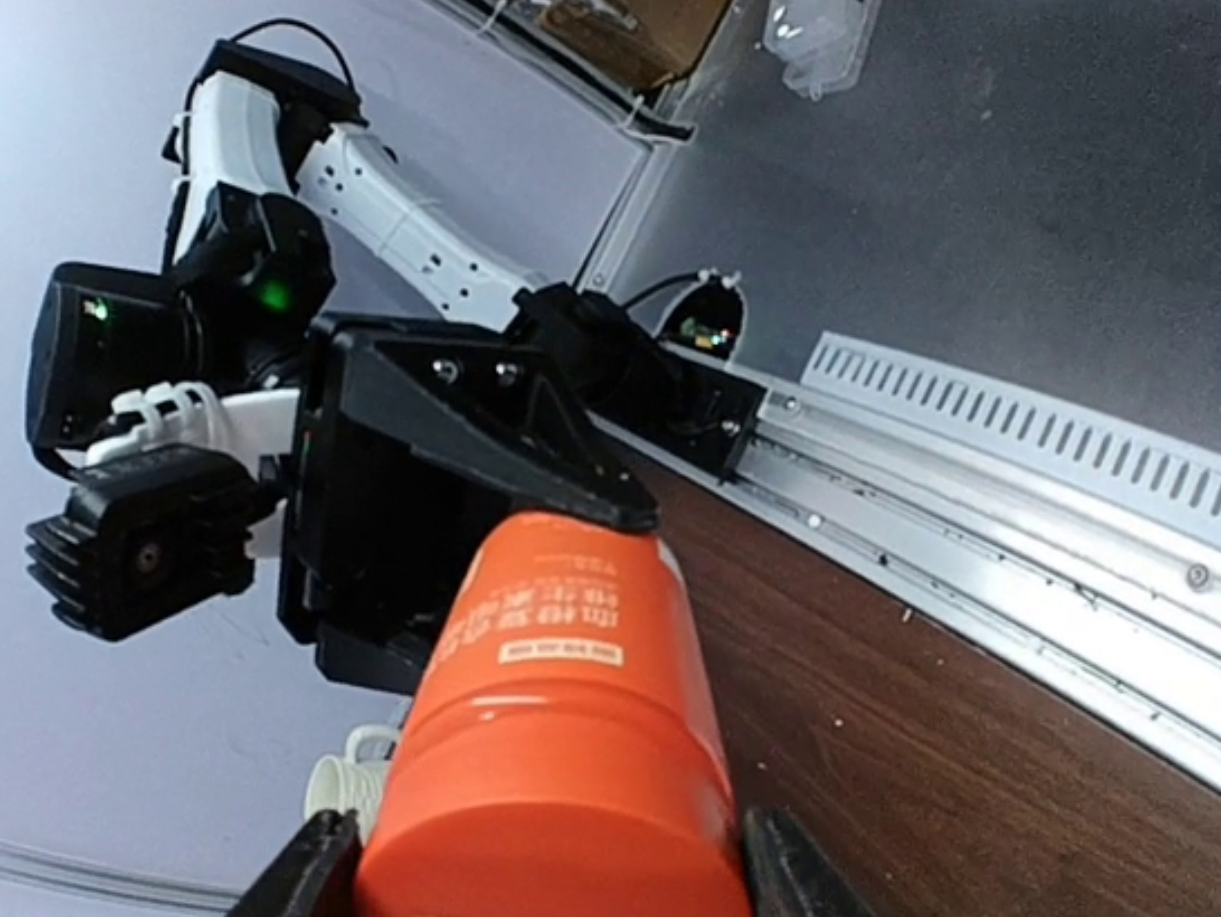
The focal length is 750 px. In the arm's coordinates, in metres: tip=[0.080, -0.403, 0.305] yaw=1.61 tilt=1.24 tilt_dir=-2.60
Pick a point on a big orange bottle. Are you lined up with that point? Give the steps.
Big orange bottle: pixel (557, 839)
Going straight down, the gripper lands at: (549, 855)
Error right in the picture ≈ 0.016 m
Error up in the picture ≈ 0.001 m
Picture right, in the arm's axes = (cos(yaw), sin(yaw)) = (cos(1.61), sin(1.61)) = (-0.039, 0.999)
Picture up, in the arm's axes = (-sin(yaw), cos(yaw)) = (-0.999, -0.039)
Move = error right * picture right + error up * picture up = 0.016 * (-0.039, 0.999) + 0.001 * (-0.999, -0.039) = (-0.002, 0.016) m
New position = tip + move = (0.080, -0.403) + (-0.002, 0.016) = (0.078, -0.387) m
Distance to move = sqrt((-0.002)^2 + 0.016^2) = 0.016 m
Lined up (within 0.02 m)? 0.016 < 0.02, so yes
